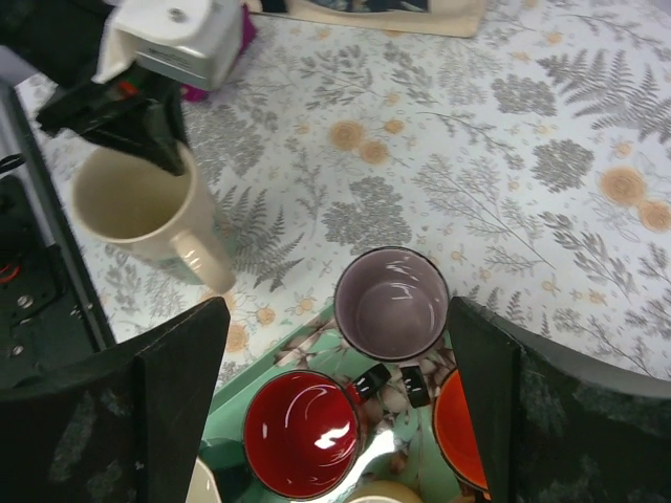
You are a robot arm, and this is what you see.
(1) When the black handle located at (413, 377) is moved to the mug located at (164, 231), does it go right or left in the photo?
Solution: Left
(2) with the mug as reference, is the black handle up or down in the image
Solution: Down
